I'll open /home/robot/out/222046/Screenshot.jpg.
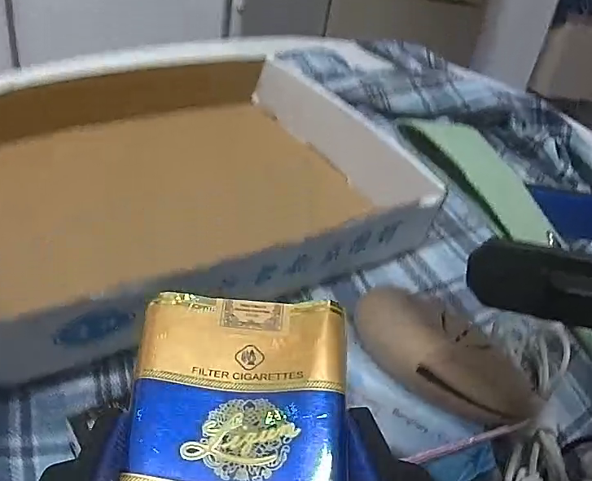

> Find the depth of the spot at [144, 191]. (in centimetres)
27.0 centimeters
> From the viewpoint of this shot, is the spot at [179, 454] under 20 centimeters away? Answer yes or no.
yes
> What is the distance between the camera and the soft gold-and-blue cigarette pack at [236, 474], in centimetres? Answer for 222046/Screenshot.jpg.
9.9 centimeters
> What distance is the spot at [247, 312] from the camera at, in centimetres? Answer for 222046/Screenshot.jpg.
12.9 centimeters
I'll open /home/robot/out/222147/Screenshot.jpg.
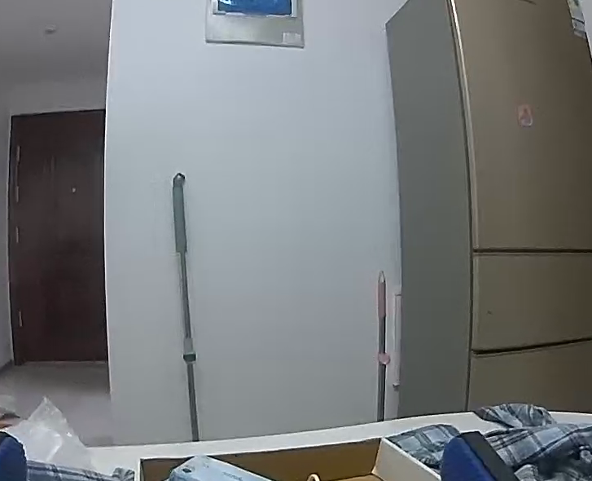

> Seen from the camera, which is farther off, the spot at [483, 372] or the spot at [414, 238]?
the spot at [414, 238]
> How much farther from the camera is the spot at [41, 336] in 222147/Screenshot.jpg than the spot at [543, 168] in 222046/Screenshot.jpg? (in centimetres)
339.1 centimeters
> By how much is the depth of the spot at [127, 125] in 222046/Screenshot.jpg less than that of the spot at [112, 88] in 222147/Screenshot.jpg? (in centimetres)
115.3 centimeters
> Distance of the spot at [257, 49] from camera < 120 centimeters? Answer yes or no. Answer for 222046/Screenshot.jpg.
yes
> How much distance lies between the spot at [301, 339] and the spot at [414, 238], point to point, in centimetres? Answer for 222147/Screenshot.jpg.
48.4 centimeters
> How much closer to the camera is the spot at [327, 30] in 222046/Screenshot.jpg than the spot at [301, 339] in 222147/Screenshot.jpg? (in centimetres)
46.6 centimeters
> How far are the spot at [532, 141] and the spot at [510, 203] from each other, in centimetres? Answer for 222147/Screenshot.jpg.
19.1 centimeters
